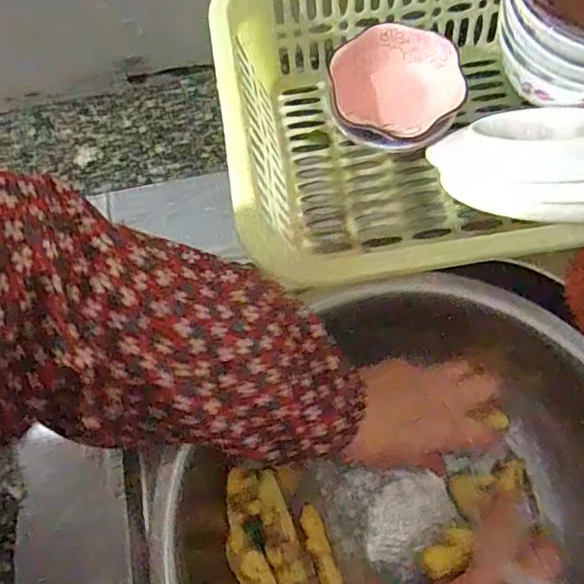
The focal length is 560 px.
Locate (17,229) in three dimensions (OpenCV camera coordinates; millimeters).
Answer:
(-105, -24, 215)

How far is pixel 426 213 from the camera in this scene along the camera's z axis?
0.426 meters

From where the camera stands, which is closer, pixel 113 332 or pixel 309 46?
pixel 113 332

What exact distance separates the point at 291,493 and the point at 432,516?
0.118m

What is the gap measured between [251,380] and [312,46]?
0.298 meters

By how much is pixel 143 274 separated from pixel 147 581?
0.216 metres

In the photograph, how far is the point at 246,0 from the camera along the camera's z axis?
0.412m

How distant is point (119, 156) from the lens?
0.460m

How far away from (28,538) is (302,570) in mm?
191

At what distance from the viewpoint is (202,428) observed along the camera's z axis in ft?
0.943

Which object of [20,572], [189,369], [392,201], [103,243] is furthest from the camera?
[392,201]

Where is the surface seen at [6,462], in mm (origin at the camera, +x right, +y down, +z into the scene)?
(-187, 111, 367)

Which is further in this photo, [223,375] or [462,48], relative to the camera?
[462,48]

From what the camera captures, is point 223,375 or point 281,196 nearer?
point 223,375

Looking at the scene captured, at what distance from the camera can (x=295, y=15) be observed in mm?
433

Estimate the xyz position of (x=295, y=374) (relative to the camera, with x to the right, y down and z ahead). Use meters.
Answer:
(0.002, 0.046, 0.313)

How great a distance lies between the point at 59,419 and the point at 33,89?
0.353m

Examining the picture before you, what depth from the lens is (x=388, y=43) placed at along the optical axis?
435mm

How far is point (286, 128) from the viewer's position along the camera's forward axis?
0.458 m

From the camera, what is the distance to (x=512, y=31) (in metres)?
0.385

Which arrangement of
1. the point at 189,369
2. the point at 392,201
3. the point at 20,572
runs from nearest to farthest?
the point at 189,369 < the point at 20,572 < the point at 392,201

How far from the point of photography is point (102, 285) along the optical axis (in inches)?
9.51

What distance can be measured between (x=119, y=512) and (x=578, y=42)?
431 mm
